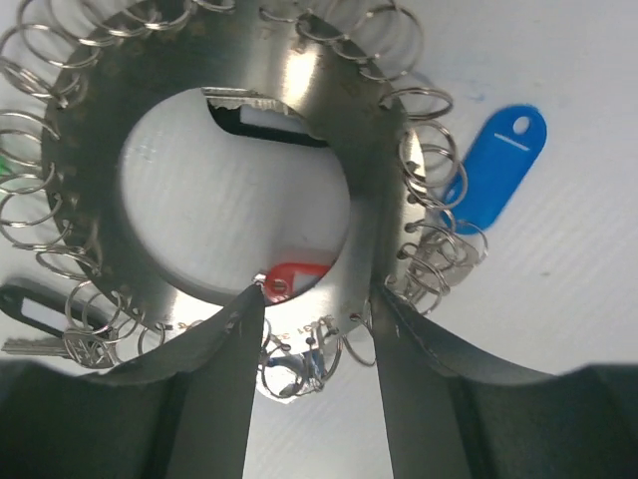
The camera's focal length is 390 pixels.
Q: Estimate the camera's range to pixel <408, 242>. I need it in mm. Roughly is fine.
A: 151
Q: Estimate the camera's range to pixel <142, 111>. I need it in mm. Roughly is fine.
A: 131
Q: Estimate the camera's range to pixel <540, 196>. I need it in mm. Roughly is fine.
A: 145
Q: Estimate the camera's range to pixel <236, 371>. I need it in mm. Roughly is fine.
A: 99
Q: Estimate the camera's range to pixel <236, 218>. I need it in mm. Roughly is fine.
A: 150
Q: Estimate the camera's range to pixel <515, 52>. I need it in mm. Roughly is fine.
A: 124
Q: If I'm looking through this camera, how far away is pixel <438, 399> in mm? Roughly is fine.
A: 65
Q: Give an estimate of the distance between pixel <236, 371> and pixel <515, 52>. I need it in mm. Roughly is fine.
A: 129
